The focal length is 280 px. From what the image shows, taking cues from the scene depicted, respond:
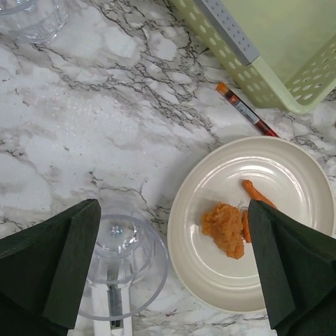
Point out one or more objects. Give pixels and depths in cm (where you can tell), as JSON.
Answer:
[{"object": "red pen", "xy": [247, 111], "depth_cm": 29.3}, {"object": "cream plate", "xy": [274, 175], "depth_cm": 31.7}, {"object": "glass", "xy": [117, 263]}]

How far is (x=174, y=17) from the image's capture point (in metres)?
0.278

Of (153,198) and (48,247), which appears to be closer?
(48,247)

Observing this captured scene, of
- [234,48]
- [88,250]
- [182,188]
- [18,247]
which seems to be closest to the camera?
[18,247]

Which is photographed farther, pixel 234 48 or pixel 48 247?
pixel 234 48

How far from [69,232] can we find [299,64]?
1.000 feet

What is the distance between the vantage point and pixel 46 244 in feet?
0.309

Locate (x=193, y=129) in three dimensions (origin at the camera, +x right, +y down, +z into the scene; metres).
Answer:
(0.028, -0.042, 0.295)

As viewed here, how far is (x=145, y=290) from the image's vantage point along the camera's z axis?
1.007 ft

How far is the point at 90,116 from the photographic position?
0.906 ft

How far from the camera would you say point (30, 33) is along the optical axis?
0.253 meters

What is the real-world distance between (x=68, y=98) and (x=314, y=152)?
28.4 centimetres

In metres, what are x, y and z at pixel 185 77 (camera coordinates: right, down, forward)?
(0.019, -0.095, 0.287)

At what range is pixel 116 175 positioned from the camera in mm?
287

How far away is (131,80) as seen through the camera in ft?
0.914

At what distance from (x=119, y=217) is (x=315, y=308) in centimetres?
23.7

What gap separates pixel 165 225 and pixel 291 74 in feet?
0.727

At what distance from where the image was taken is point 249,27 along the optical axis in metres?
0.289
